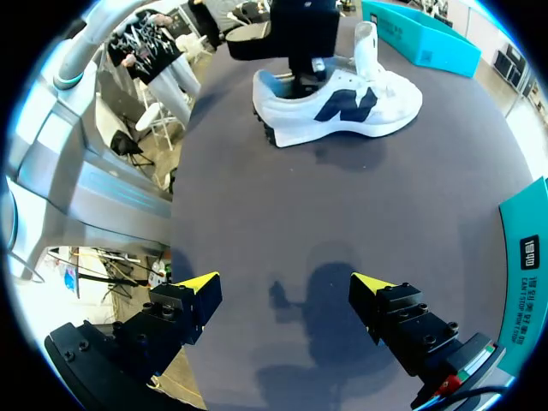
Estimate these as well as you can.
distance from camera to the spot at <298, 206> (inches)	10
the shoe near <342, 108> distance from viewpoint (inches)	8
farther from viewpoint the spot at <402, 312> vs the spot at <354, 87>	spot at <354, 87>
distance between the spot at <402, 312> and the shoe near <342, 108> (inches)	10
camera depth of the spot at <342, 62> (inches)	7
estimated depth of the spot at <278, 278> (inches)	9
the spot at <298, 206> ↔ the spot at <354, 87> distance (inches)	7
